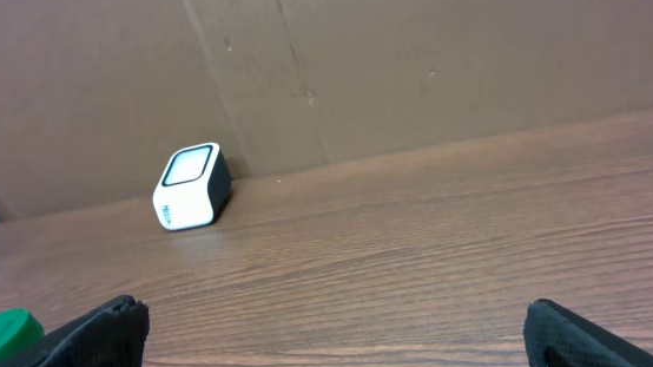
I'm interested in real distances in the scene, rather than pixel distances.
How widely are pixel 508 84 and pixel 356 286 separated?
1.245ft

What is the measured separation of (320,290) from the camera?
15.03 inches

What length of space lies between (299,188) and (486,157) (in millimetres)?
279

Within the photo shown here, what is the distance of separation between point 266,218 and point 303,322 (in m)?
0.218

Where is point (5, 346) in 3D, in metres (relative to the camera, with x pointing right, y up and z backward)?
(-0.243, -0.123, -0.301)

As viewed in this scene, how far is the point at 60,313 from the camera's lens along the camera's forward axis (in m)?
0.479

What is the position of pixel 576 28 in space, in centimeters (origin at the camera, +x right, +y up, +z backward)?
(33.6, 20.7, -49.1)

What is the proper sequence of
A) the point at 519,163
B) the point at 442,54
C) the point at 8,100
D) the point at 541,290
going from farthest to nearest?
the point at 8,100, the point at 442,54, the point at 519,163, the point at 541,290

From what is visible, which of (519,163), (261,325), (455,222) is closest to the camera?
(261,325)

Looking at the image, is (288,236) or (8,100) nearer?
(288,236)

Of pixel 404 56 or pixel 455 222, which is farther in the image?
pixel 404 56

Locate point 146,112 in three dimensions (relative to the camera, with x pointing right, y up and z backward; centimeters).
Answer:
(-31.8, 12.6, -68.8)

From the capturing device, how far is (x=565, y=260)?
1.067 feet

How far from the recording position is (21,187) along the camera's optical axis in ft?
2.761

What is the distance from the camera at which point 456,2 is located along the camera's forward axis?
0.505 m

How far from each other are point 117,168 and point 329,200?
1.548ft

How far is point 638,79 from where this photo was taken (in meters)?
0.504

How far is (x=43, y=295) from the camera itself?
1.739 feet

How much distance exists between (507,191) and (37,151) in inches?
34.17

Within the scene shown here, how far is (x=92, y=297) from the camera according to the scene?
19.23 inches

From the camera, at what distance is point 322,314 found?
13.93 inches

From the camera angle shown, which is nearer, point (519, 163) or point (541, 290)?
point (541, 290)

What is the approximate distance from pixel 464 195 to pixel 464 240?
3.46 inches
